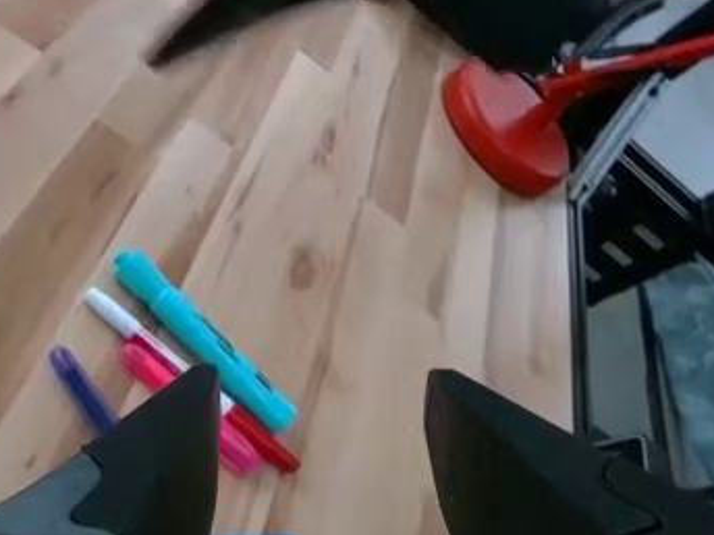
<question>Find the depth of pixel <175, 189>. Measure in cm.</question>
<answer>38.7 centimetres, roughly.</answer>
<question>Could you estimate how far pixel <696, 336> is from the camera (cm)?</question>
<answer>Estimated at 269.4 centimetres.</answer>
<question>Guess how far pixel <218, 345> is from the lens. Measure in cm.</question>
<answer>Around 33.6 centimetres.</answer>
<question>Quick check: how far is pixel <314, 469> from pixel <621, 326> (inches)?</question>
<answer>It's about 102.5 inches.</answer>
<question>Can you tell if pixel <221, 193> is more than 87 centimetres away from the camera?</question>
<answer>No.</answer>
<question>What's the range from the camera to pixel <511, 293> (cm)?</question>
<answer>It's about 56.9 centimetres away.</answer>
